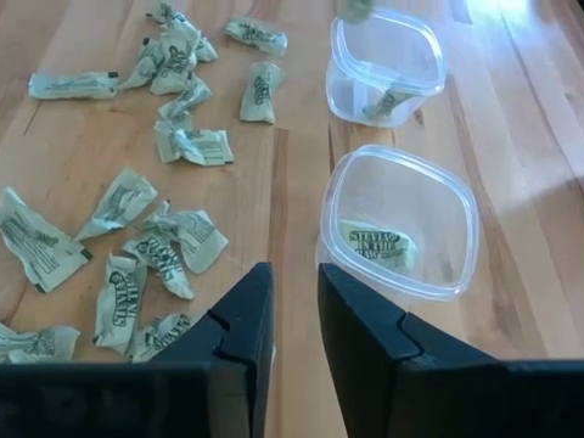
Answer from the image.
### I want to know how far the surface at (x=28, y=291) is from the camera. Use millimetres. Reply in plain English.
The surface at (x=28, y=291) lies at roughly 202 mm from the camera.

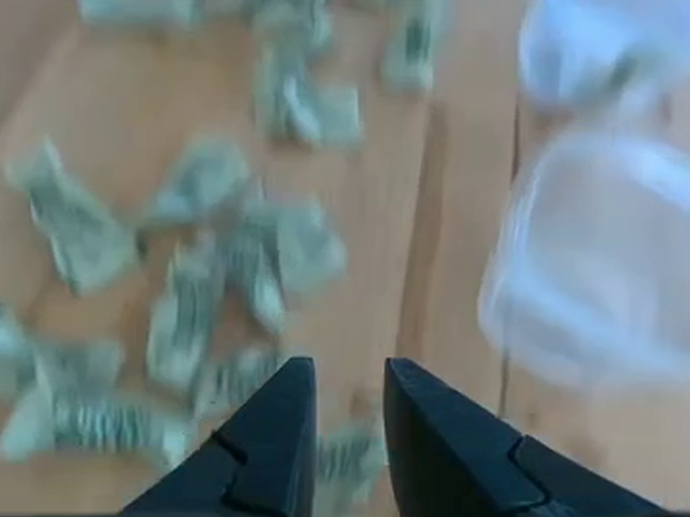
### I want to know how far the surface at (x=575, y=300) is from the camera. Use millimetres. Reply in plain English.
The surface at (x=575, y=300) lies at roughly 263 mm from the camera.

